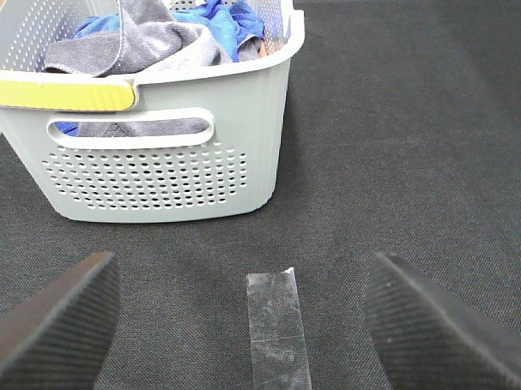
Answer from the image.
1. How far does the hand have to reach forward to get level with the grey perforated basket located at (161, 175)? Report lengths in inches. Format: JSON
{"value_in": 9.5}
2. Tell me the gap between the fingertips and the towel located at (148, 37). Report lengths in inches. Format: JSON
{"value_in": 14.6}
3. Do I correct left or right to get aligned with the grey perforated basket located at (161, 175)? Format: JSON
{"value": "left"}
